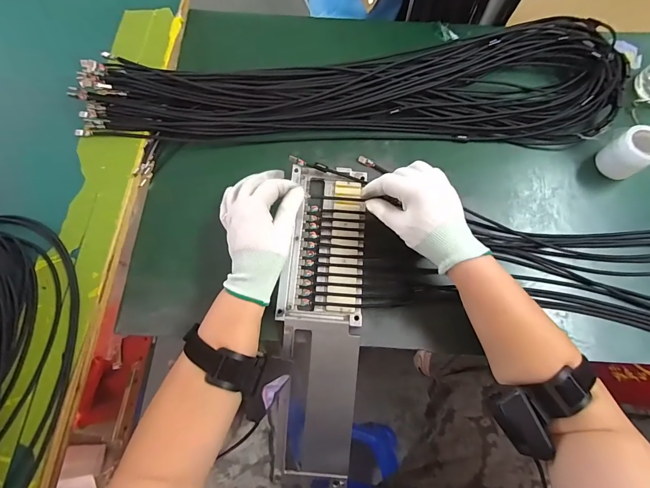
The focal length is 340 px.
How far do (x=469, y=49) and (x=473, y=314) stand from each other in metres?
0.388

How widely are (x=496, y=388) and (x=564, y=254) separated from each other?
0.212 meters

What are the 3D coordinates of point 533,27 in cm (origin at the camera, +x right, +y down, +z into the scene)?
(30.9, -32.0, 51.0)

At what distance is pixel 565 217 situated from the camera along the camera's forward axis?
0.450 metres

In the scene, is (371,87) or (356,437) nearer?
(371,87)

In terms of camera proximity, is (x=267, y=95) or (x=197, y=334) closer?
(x=197, y=334)

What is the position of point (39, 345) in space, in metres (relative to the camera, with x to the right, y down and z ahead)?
(-0.314, 0.111, 0.379)

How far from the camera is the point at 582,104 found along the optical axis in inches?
18.02

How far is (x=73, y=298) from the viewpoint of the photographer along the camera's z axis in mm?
394

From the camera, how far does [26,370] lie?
14.64 inches

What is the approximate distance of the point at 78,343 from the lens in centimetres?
38.0

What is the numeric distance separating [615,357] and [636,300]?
0.080 m

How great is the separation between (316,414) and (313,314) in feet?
0.386

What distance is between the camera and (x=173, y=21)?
1.688 feet

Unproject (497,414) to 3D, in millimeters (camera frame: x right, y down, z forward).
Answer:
(161, 159, 320)

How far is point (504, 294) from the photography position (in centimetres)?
34.0

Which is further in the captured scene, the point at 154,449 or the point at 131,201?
the point at 131,201

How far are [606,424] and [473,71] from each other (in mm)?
450

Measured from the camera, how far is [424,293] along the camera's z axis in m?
0.406

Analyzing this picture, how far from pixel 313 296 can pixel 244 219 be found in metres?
0.120

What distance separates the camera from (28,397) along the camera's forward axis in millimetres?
366

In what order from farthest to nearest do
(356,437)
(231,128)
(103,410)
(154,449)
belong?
(356,437)
(103,410)
(231,128)
(154,449)

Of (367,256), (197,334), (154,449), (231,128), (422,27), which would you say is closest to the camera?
(154,449)
